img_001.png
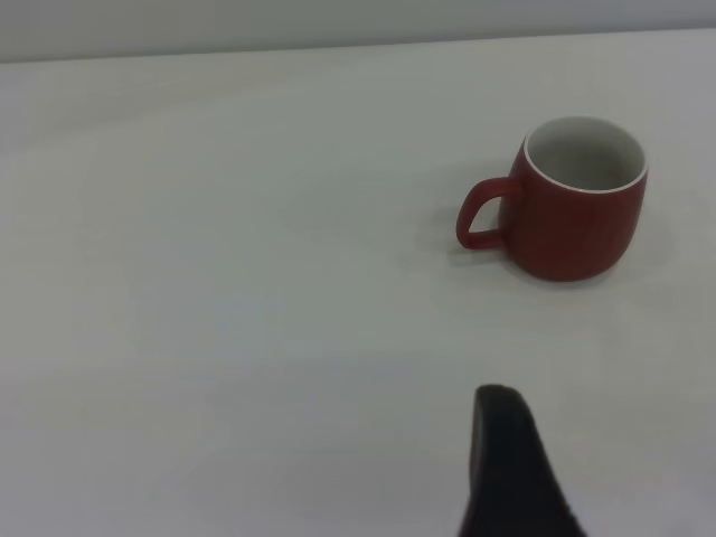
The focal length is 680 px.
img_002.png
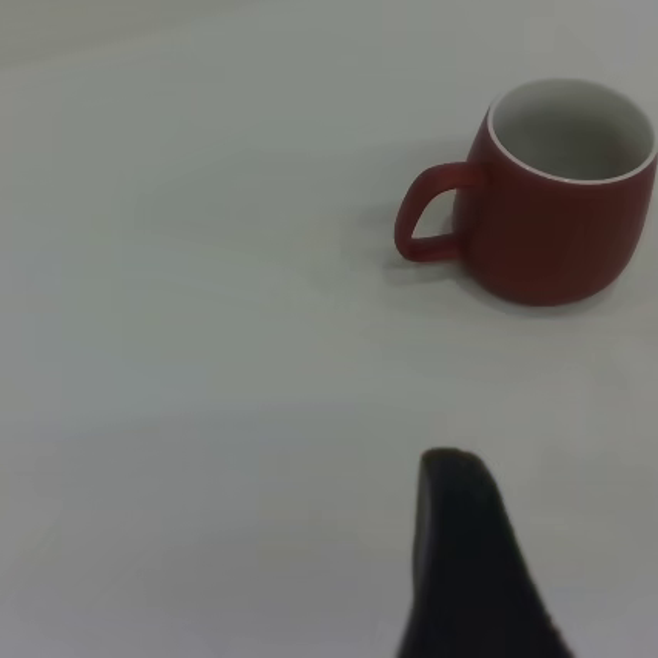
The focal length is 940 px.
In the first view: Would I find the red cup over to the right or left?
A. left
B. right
B
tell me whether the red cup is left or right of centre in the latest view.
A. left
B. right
B
